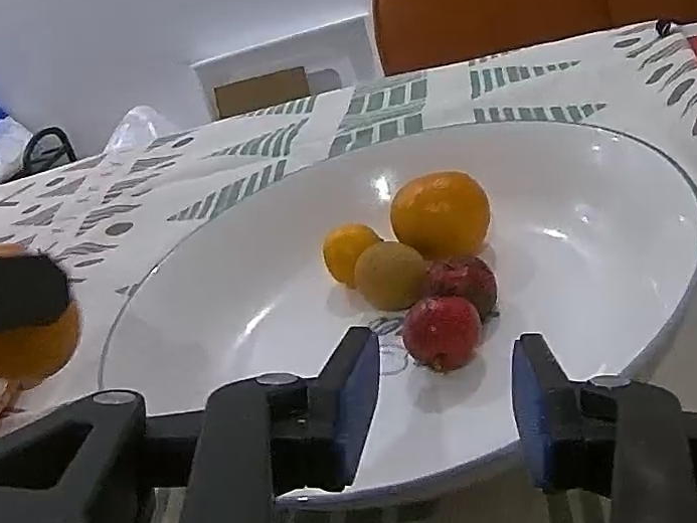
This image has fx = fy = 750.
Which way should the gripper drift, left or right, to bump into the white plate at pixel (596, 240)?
right
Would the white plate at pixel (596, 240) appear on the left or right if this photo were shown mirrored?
left
